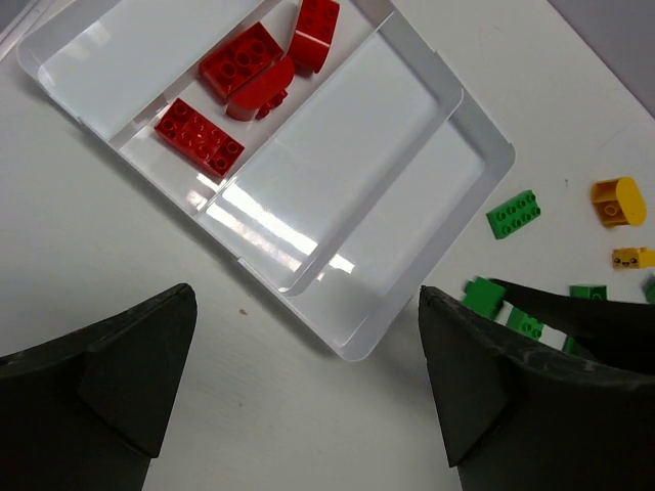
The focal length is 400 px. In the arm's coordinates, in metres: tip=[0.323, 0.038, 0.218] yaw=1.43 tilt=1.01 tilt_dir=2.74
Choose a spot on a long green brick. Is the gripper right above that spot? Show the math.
Long green brick: at (522, 210)
Spot straight below the gripper: (222, 285)
Offset right in the picture ~ 0.321 m
Offset up in the picture ~ 0.081 m
Picture right, in the arm's axes = (cos(yaw), sin(yaw)) = (cos(1.43), sin(1.43)) = (0.140, 0.990)
Picture up, in the arm's axes = (-sin(yaw), cos(yaw)) = (-0.990, 0.140)
Move = offset right * picture right + offset up * picture up = 0.321 * (0.140, 0.990) + 0.081 * (-0.990, 0.140) = (-0.035, 0.329) m
Goal = tip + move = (0.323, 0.038) + (-0.035, 0.329) = (0.288, 0.367) m
Distance to move = sqrt((-0.035)**2 + 0.329**2) = 0.331 m
Lined up (within 0.02 m)? 0.331 >= 0.02, so no
